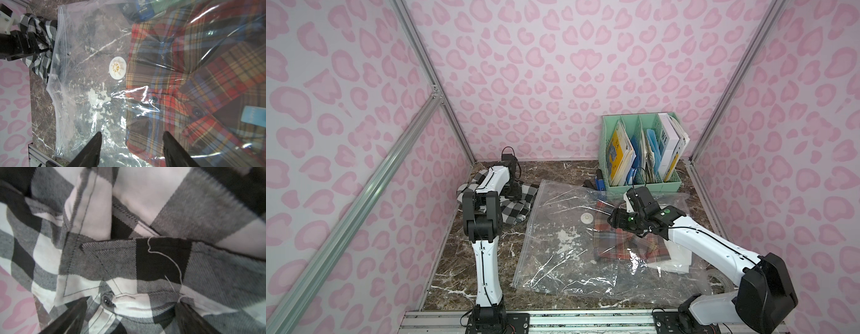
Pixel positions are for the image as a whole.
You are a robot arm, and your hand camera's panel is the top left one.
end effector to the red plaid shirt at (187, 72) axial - 7.5cm.
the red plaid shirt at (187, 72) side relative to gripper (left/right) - Right.
